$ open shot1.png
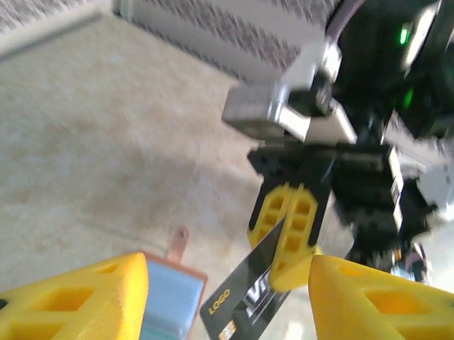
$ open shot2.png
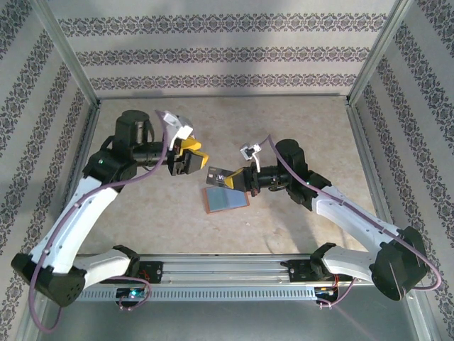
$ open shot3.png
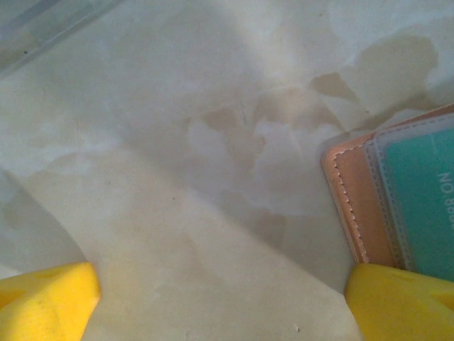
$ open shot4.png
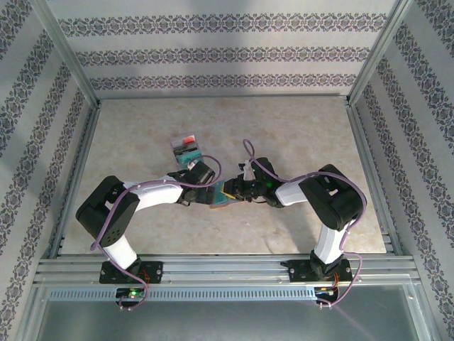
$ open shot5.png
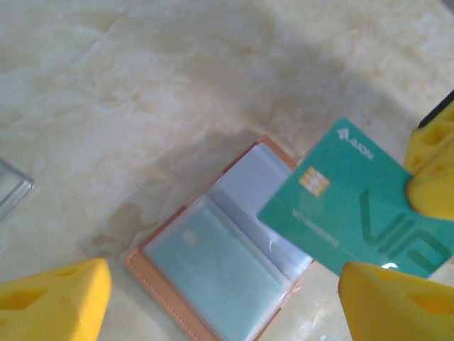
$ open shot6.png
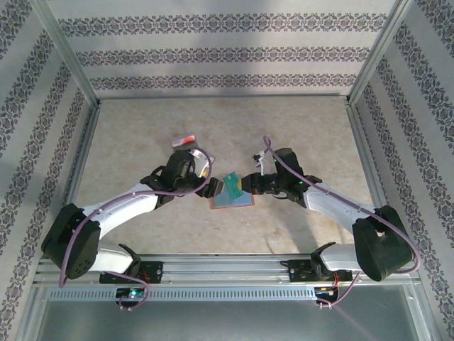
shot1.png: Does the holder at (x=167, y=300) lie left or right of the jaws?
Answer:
Left.
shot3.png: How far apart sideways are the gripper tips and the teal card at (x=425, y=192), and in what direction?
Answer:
Right 0.060 m.
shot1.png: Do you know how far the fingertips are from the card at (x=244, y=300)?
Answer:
0.093 m.
